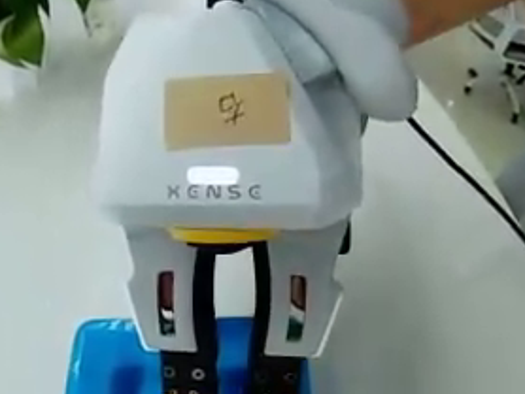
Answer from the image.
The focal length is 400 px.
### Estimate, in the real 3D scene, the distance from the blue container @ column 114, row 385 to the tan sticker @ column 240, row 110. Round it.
20 centimetres.

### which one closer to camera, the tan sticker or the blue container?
The tan sticker.

